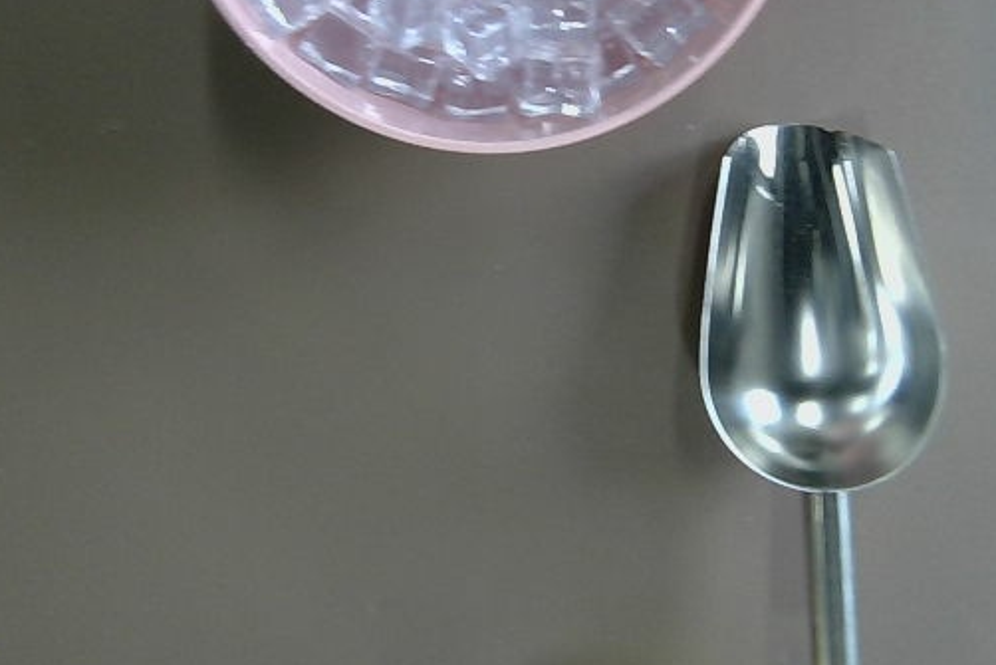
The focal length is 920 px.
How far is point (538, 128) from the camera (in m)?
0.301
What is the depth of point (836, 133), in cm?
38.2
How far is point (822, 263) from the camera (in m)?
0.378
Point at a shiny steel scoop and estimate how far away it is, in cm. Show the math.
Position in the image: (820, 344)
Edge pixels: (715, 423), (929, 423)
Size in pixels = 929 - 715 = 214 px
True size ≈ 8.6 cm
Depth = focal length * true size / size in pixels = 920 * 8.6 / 214 = 37.0 cm
